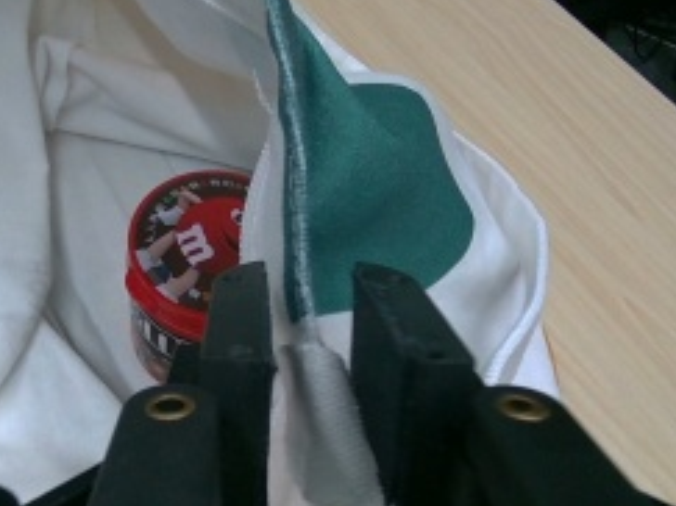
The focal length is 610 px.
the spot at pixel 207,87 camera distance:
29cm
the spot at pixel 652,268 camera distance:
37cm
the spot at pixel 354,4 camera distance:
44cm
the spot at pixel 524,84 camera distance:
44cm
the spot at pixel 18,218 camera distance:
26cm
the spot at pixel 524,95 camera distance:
43cm
